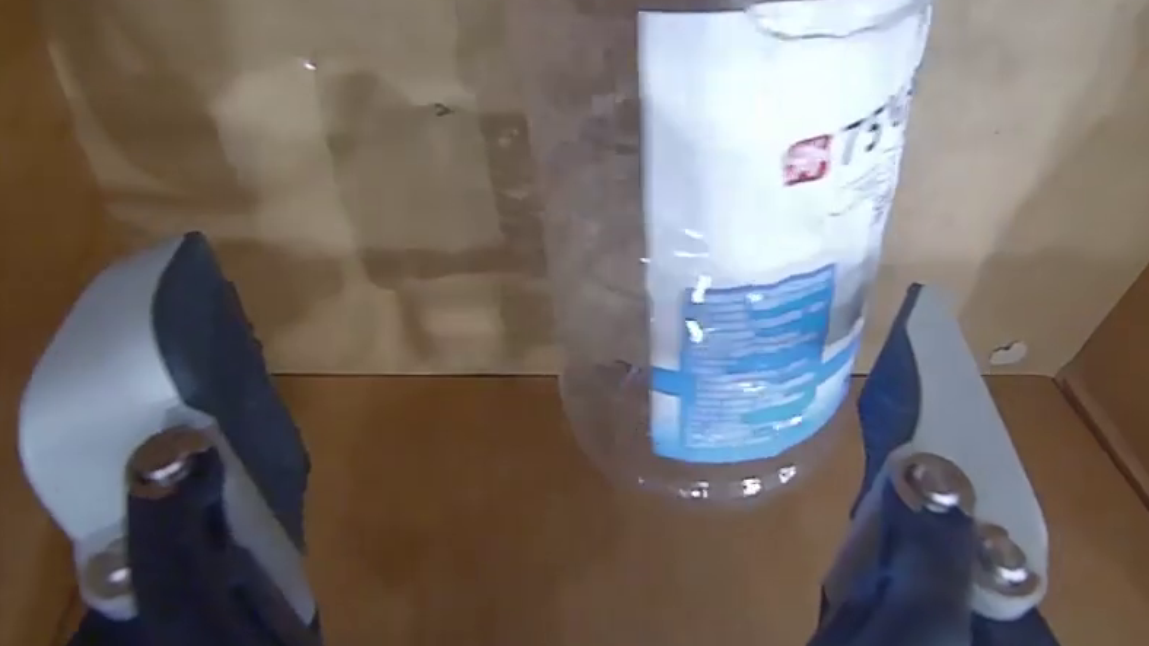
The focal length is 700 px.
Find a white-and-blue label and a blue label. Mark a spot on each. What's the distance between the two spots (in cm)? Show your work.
White-and-blue label: pixel (776, 121), depth ≈ 9.3 cm
Blue label: pixel (750, 384), depth ≈ 12.2 cm
Gap in the image plane ≈ 4.0 cm
Depth gap = 12.2 − 9.3 = 2.9 cm
Straight-line distance = √(gap in the image plane² + depth gap²) = √(4.0² + 2.9²) = 4.9 cm
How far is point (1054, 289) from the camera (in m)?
0.209
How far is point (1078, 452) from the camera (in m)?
0.215
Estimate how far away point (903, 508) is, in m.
0.085
